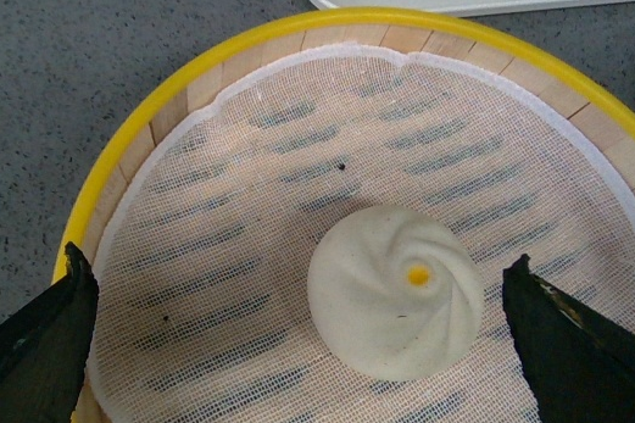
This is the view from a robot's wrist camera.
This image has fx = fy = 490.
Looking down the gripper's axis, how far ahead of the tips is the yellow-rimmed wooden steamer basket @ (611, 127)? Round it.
Approx. 3 inches
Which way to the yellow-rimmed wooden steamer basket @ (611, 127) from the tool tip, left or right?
Right
